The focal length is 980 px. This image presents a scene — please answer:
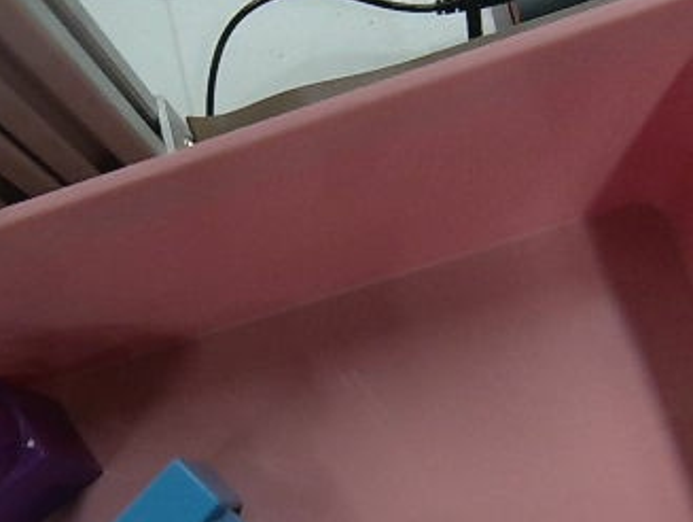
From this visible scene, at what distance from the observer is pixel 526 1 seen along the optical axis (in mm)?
425

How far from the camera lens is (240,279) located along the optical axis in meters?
0.291

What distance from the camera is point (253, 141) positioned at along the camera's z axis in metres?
0.226

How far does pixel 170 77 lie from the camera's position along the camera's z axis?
19.12 inches

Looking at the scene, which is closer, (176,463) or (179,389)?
(176,463)

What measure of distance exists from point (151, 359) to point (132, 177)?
10.9 centimetres

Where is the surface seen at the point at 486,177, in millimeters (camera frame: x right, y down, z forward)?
(38, -22, 269)

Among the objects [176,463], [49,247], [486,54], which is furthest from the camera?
[176,463]

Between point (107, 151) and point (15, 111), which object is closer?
point (15, 111)

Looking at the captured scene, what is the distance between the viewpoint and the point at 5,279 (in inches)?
10.09

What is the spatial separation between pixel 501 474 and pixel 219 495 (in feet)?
0.274

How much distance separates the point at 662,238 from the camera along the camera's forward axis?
0.302m

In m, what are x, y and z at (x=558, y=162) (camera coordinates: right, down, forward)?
(0.058, -0.027, 0.272)

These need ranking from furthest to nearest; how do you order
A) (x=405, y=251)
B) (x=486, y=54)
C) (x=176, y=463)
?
1. (x=405, y=251)
2. (x=176, y=463)
3. (x=486, y=54)

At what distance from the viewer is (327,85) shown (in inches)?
13.31

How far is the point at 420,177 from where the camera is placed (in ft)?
0.853

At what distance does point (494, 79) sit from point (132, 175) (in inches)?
3.37

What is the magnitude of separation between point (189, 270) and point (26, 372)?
8.2 centimetres

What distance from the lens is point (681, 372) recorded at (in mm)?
288

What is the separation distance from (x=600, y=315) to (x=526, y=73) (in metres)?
0.099

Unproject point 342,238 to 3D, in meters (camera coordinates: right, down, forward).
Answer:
(-0.001, -0.006, 0.282)

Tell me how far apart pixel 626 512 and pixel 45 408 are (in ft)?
0.593

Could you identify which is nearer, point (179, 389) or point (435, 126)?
point (435, 126)
